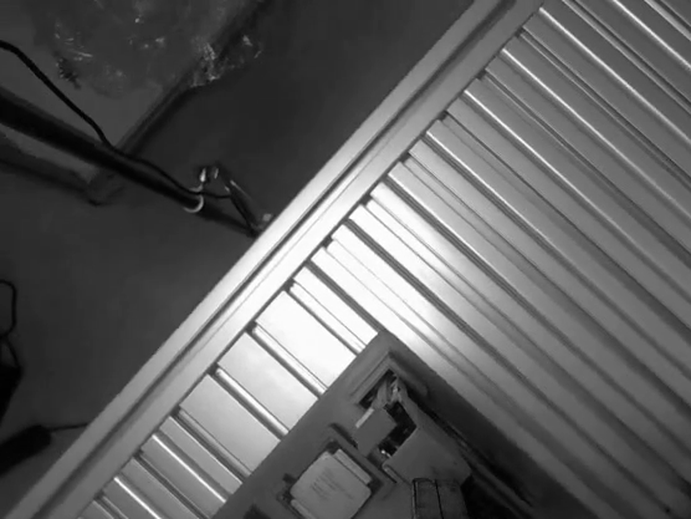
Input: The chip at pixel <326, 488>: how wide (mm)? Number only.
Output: 47
